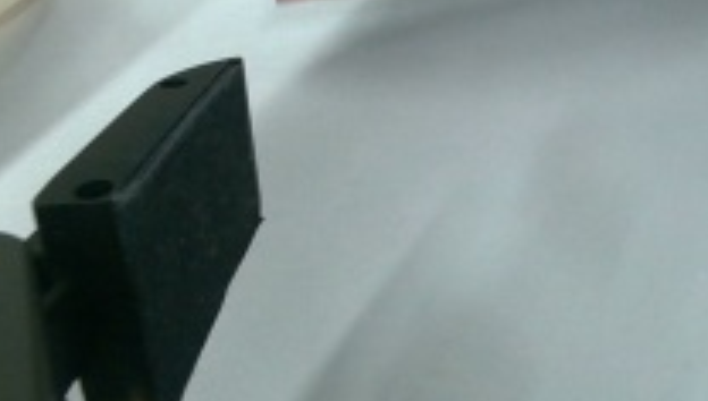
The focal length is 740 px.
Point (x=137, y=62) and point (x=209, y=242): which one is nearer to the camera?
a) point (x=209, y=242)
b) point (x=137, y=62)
a
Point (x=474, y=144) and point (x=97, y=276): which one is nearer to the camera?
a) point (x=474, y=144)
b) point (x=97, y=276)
b
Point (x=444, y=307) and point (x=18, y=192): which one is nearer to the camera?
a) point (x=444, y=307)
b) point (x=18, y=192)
a
